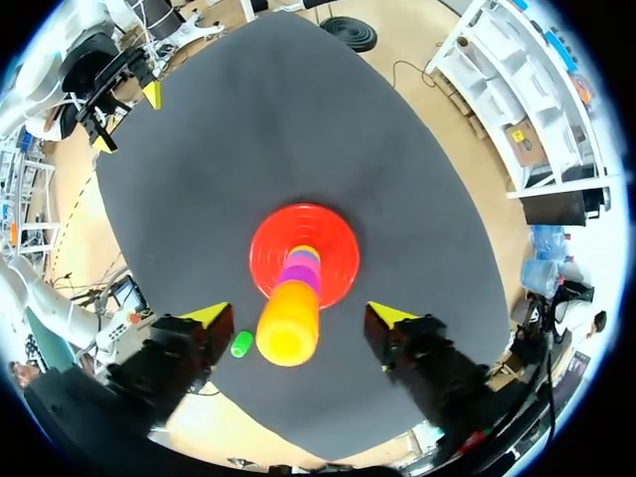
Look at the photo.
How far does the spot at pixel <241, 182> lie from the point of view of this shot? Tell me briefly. 33.5 centimetres, roughly.
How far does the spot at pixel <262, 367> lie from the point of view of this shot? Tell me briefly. 34.3 centimetres, roughly.
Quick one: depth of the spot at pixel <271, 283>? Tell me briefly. Around 31.4 centimetres.
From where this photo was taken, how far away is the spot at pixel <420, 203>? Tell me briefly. About 32.5 centimetres from the camera.
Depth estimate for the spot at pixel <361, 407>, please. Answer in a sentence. The camera is 33.5 centimetres from the spot at pixel <361, 407>.
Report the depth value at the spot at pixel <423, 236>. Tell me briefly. 32.7 centimetres or so.
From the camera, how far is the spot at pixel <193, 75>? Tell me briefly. 32.8 centimetres.
